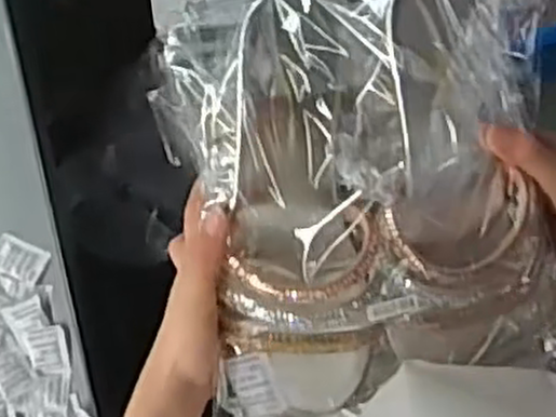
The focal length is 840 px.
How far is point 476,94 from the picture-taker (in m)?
0.489

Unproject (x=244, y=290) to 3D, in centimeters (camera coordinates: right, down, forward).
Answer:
(-1.6, 4.5, 47.3)

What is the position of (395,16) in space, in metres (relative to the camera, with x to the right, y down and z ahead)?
(0.068, -0.108, 0.470)

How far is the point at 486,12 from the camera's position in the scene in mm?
480

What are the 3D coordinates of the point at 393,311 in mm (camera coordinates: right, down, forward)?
(68, 59, 474)

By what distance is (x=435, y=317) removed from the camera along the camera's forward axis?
0.486 meters

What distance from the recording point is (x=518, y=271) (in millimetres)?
493

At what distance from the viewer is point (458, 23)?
18.66 inches

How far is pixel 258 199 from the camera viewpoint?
0.496 metres

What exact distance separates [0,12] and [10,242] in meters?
0.187

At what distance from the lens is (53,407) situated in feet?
2.298

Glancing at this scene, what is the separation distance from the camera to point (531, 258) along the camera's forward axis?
495mm

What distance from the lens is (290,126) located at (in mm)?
494
